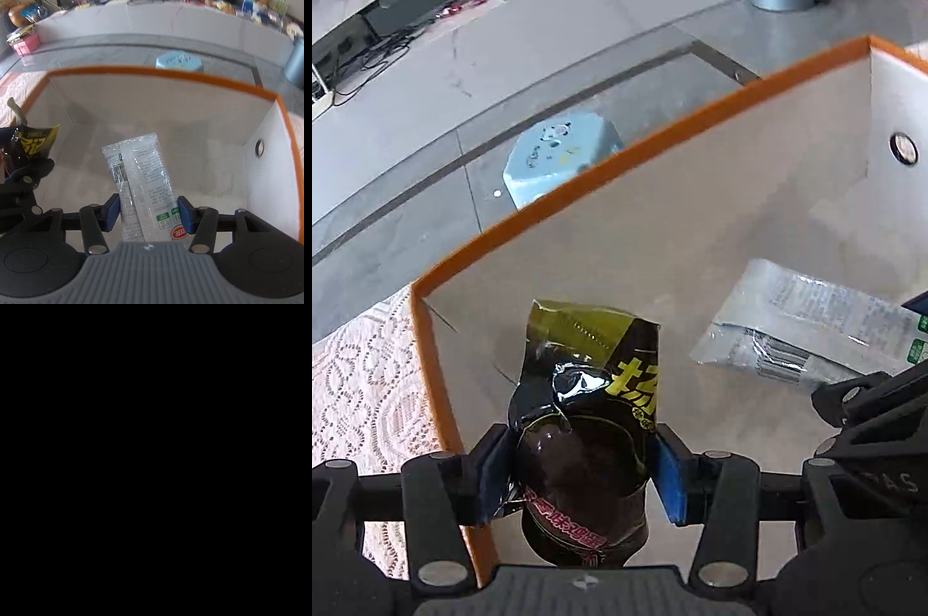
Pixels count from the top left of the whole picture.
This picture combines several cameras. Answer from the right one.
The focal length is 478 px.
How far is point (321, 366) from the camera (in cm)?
39.0
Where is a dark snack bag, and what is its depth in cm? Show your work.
Position in the image: (587, 395)
Opposite edges: (517, 431), (651, 440)
Apparent size = sqrt((651 - 517)^2 + (440 - 431)^2) = 134 px
Real size ≈ 3.6 cm
Depth = focal length * real size / apparent size = 478 * 3.6 / 134 = 12.8 cm
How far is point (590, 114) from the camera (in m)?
0.90
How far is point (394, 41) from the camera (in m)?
1.32
